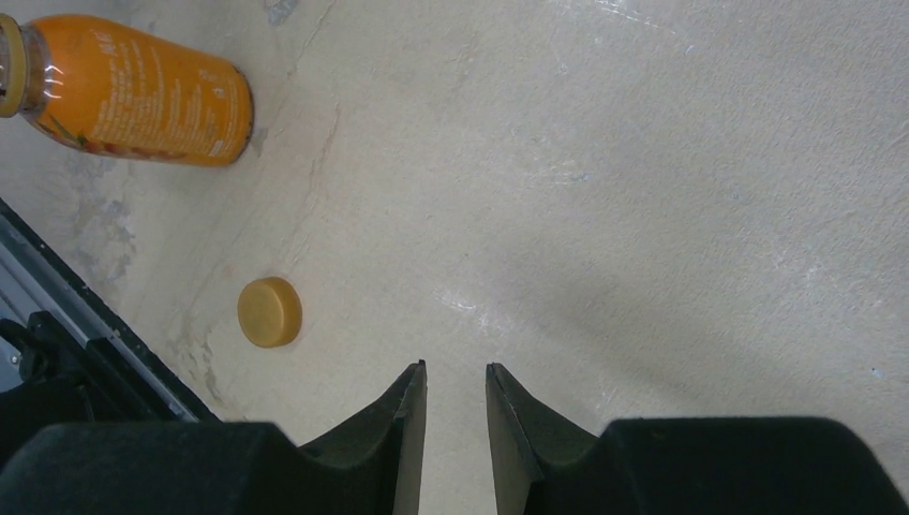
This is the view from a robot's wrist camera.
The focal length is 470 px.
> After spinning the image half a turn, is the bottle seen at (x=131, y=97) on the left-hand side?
no
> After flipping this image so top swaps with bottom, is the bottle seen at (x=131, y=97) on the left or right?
left
